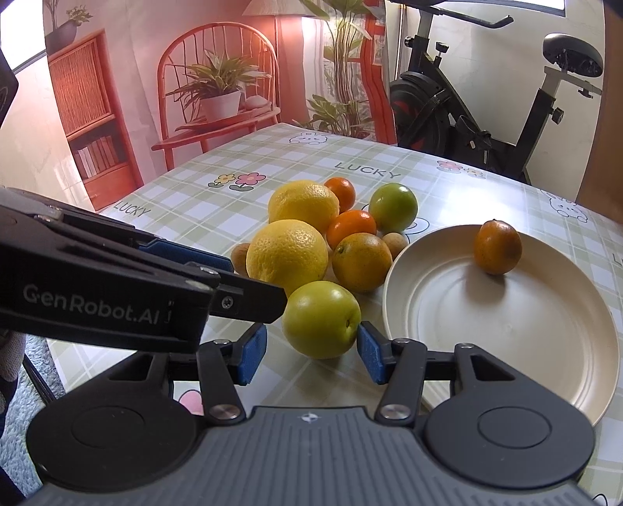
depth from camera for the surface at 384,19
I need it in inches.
about 33.5 in
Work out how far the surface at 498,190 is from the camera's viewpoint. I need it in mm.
about 330 mm
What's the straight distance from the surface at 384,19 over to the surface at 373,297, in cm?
about 120.7 cm
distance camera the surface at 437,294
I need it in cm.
about 20.1 cm
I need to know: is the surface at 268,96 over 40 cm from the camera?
yep
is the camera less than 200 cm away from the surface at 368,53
yep
